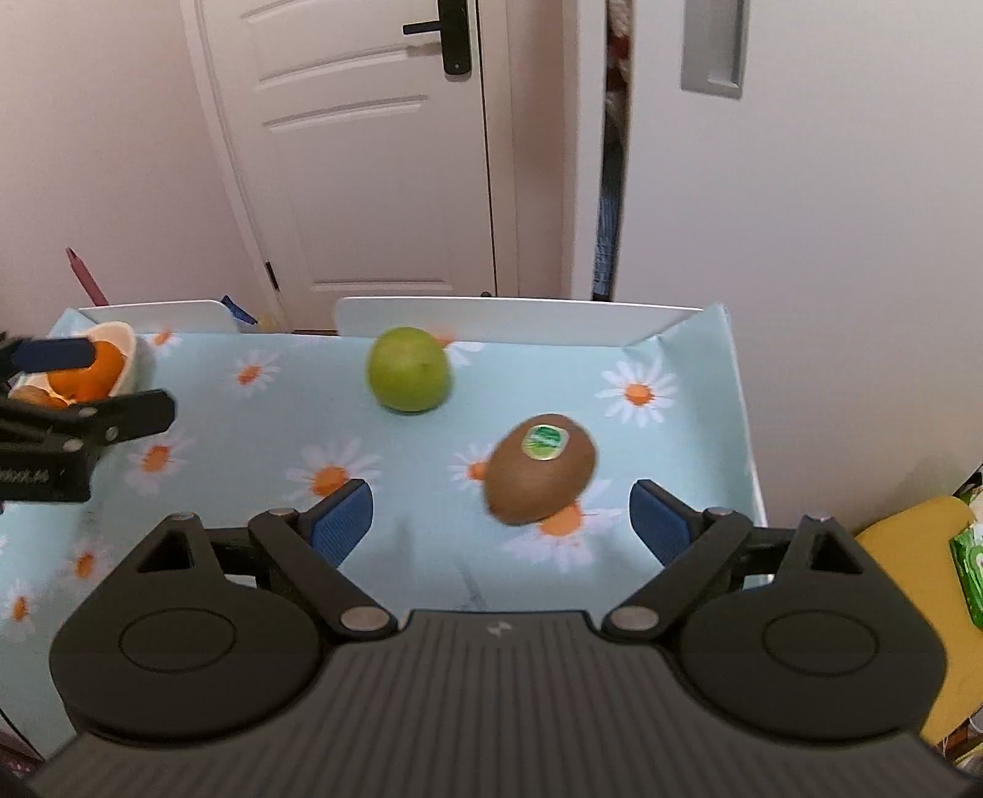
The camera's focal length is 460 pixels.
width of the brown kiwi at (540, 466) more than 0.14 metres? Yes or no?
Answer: no
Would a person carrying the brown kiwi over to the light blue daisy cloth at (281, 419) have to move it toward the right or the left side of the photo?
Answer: left
